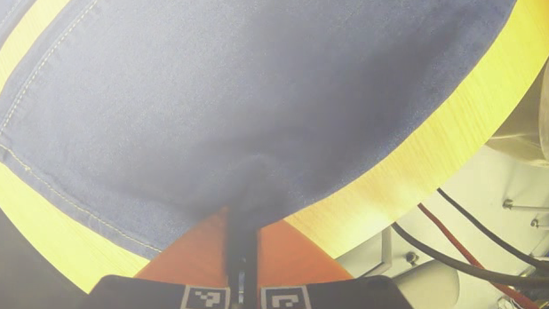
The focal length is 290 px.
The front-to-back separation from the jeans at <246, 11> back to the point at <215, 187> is 1.0 in.
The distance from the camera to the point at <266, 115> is 4.9 in.
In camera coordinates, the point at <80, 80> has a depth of 4.5 in.
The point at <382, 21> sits 4.5 in from the camera.
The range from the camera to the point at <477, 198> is 29.9 in.
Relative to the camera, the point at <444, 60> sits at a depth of 4.7 in.
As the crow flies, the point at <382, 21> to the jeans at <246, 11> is 2.5 in.
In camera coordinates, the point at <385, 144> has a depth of 5.2 in.
